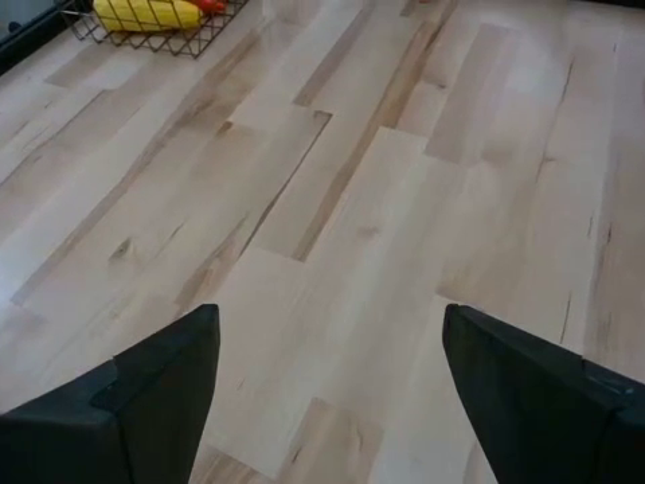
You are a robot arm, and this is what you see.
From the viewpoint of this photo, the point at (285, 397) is 24.8 cm away.
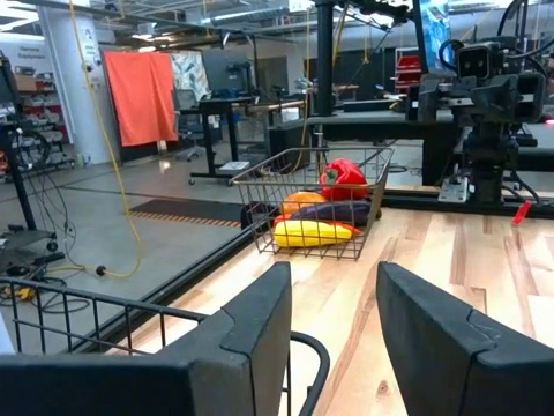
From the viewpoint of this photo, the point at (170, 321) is 43.9 cm away.
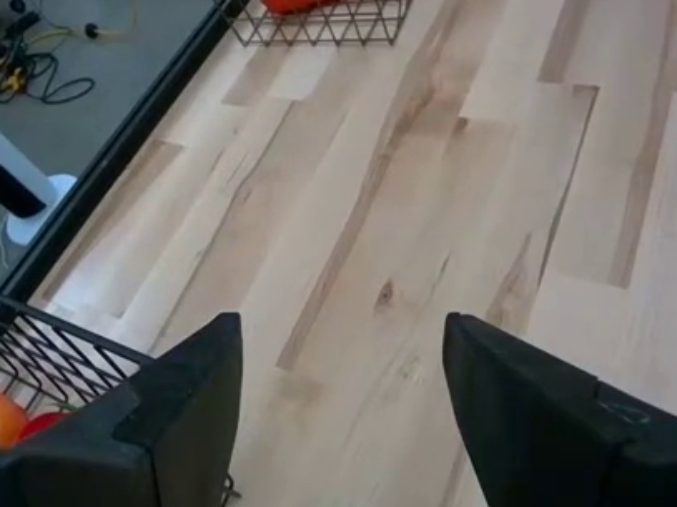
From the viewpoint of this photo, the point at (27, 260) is 42.4 cm away.
